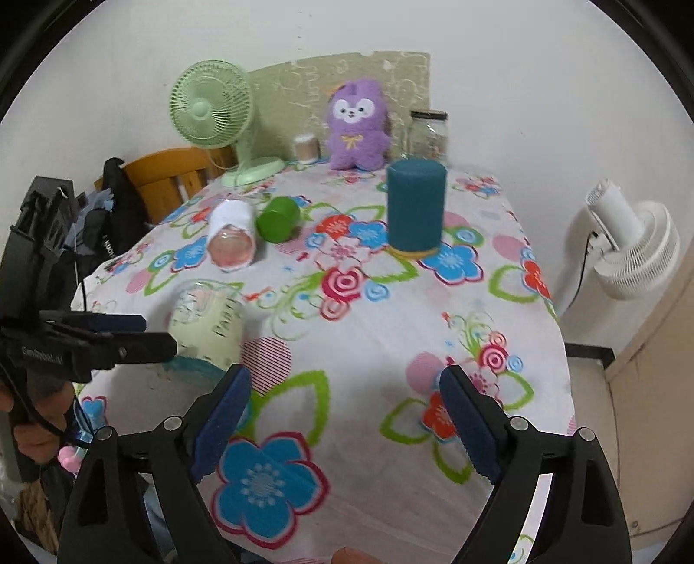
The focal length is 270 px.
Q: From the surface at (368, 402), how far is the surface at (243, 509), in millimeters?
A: 125
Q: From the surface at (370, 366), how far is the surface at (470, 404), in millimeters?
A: 131
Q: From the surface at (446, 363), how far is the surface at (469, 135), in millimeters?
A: 563
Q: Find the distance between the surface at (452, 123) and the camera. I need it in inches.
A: 19.3
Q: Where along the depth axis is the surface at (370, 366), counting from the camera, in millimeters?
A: 210
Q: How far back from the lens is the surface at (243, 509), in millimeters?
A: 131
